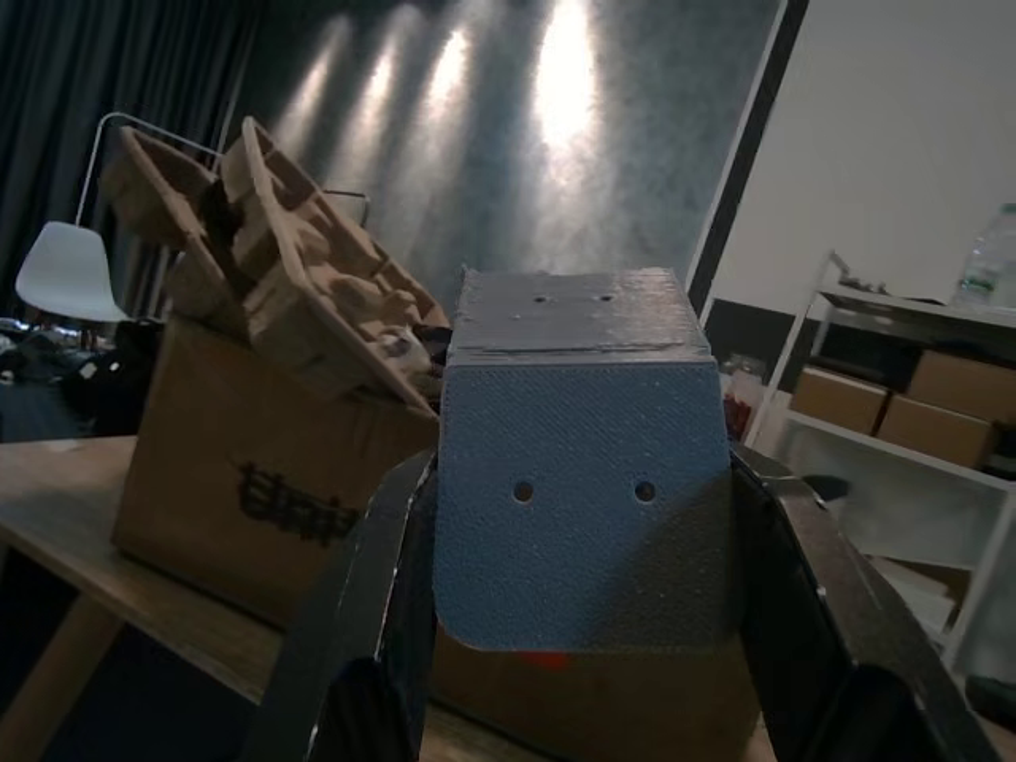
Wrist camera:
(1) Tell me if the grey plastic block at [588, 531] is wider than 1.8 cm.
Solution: yes
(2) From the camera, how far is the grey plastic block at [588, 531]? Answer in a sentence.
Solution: The camera is 9.5 cm from the grey plastic block at [588, 531].
